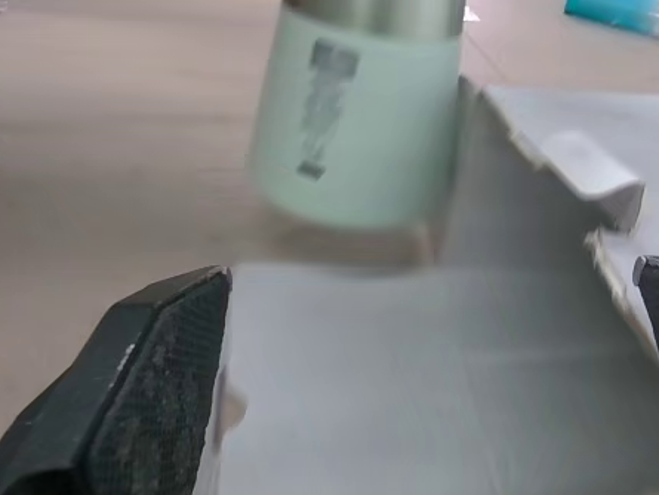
Is the surface at (134, 412) more distant from the camera than 10 centimeters? Reply YES or NO.
NO.
Camera distance of the surface at (24, 329)?
About 20.2 centimeters.
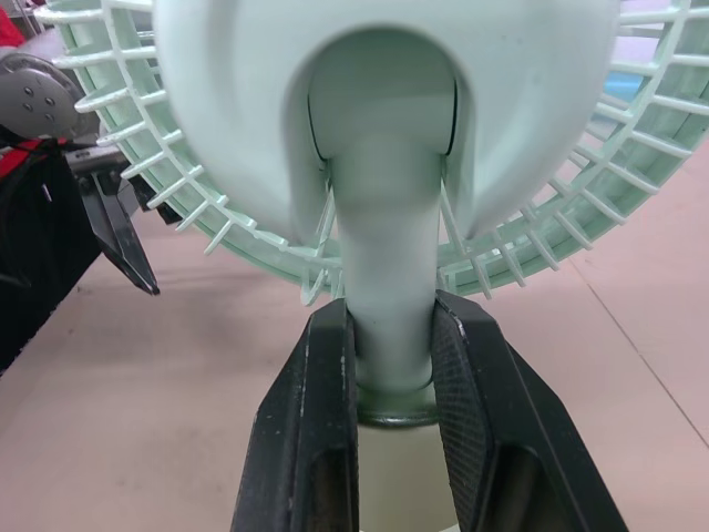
Is the surface at (95, 476) more distant from the camera than 11 centimeters? Reply YES or NO.
YES.
Camera distance of the surface at (137, 132)?
About 9.8 centimeters.
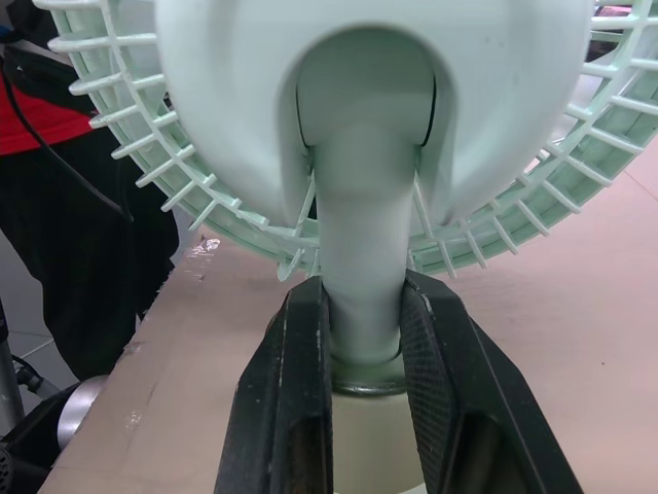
Is the surface at (433, 237) more distant from the camera than 22 centimeters? Reply YES or NO.
NO.
Camera distance of the surface at (122, 99)?
About 9.6 centimeters.
